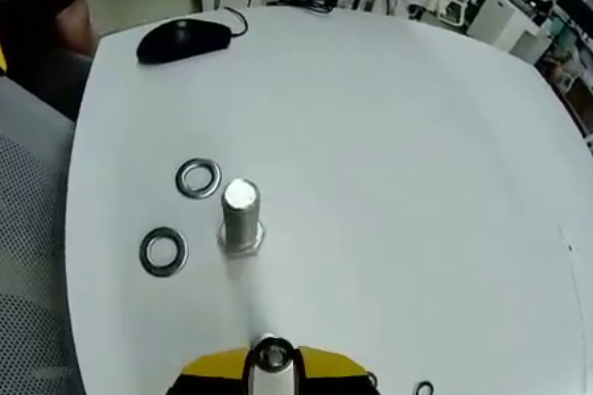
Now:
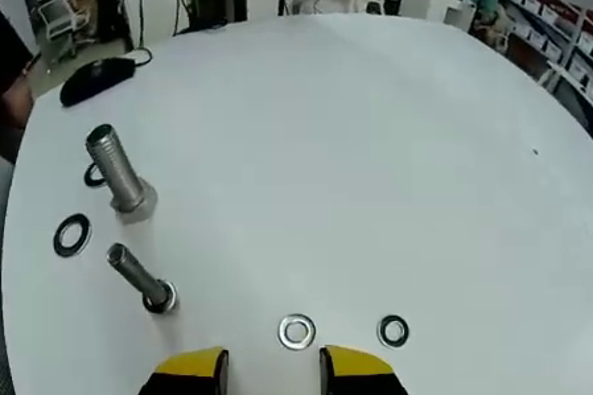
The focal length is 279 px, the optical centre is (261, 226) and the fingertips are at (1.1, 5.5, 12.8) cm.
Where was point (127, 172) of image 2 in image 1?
[254, 223]
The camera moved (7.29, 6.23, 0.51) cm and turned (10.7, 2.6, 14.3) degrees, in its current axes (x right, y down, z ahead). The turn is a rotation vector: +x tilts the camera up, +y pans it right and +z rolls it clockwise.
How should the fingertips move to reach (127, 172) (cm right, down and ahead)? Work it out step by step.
Same point in image 1: (254, 223)
Lens distortion: too large to triangulate
Estimated depth ≈ 15.2 cm
Right of the camera ≈ -8.1 cm
Down from the camera ≈ -3.2 cm
Offset = (right, down, depth) − fingertips = (-8.1, -3.2, 15.2) − (1.1, 5.5, 12.8) = (-9.2, -8.7, 2.4) cm
If I closed now, would that point be between the fingertips? no
